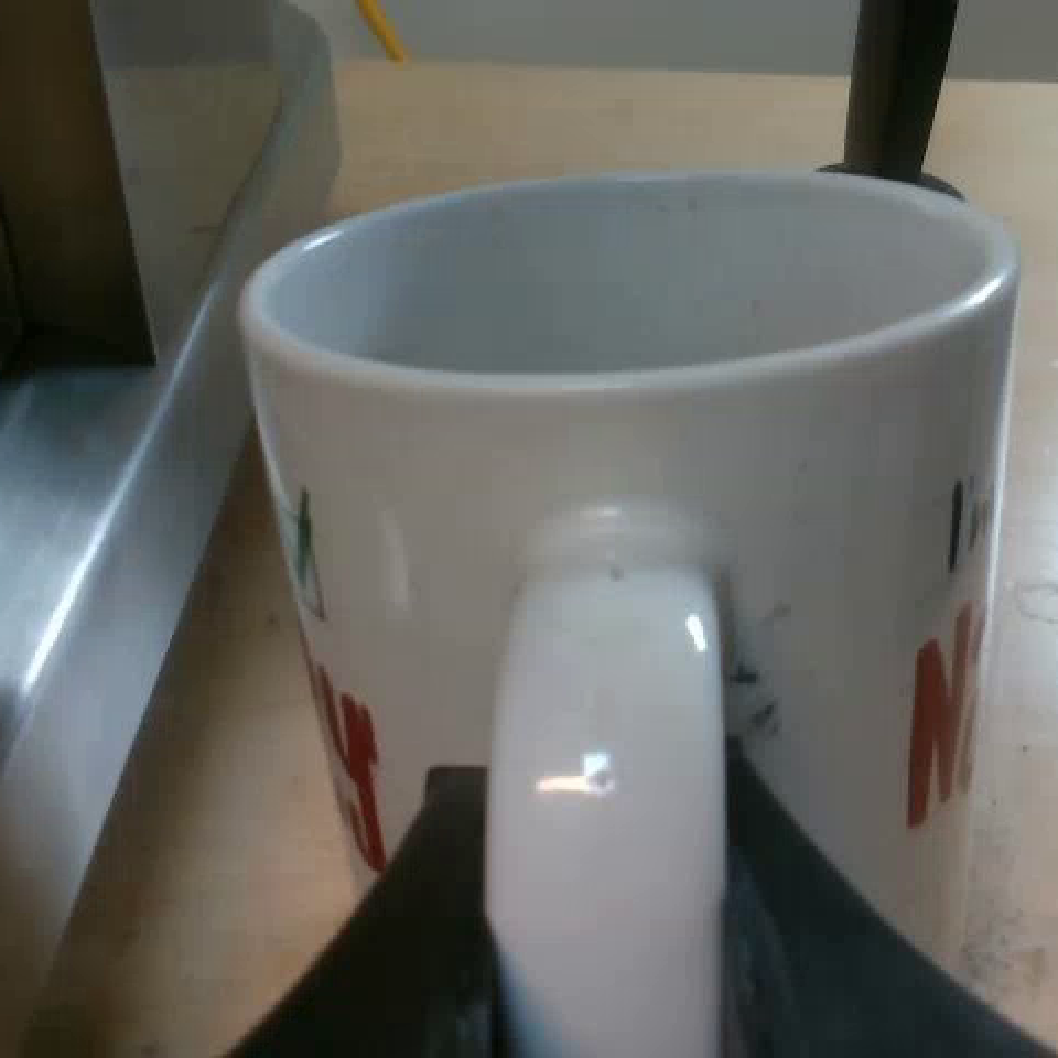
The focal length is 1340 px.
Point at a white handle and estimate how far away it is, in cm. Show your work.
Pixel: (602, 750)
Endpoints: (486, 810), (726, 810)
Size in pixels = 726 − 486 = 240 px
Actual size ≈ 1.6 cm
Depth = focal length × actual size / size in pixels = 1340 × 1.6 / 240 = 8.9 cm
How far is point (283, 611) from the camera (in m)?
0.244
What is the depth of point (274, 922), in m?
0.192
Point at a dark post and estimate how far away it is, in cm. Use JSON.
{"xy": [893, 89], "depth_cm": 37.2}
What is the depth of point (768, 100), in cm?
46.3
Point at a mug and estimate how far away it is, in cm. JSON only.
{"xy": [631, 419], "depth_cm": 11.7}
